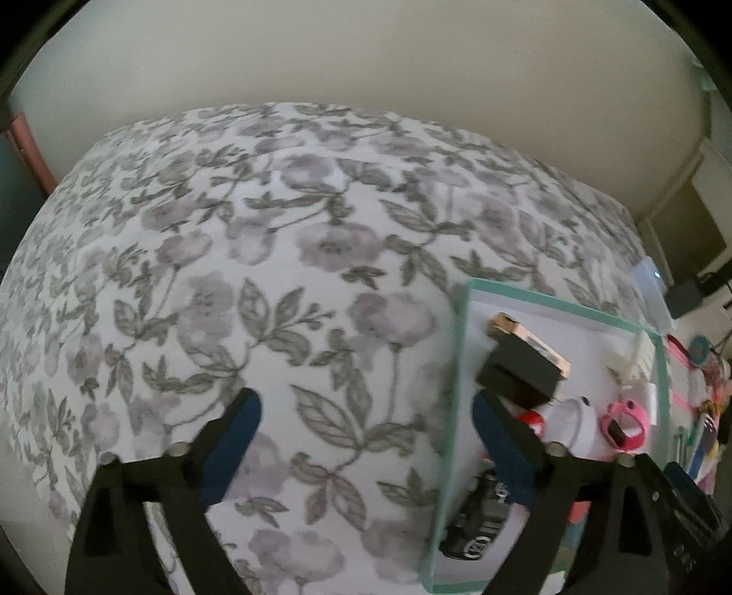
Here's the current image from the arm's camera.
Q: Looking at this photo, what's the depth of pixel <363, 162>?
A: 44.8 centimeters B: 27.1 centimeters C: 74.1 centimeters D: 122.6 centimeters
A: B
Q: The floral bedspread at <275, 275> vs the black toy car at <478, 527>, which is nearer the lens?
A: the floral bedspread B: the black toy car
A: B
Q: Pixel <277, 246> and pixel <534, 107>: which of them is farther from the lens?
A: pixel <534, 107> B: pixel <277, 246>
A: A
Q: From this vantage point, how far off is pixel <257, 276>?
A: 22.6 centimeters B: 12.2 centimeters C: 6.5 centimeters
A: A
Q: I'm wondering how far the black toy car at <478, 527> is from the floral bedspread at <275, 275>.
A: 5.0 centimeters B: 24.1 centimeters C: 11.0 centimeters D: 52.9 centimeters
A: B
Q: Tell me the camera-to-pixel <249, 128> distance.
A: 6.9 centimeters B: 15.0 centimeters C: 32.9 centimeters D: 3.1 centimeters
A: C
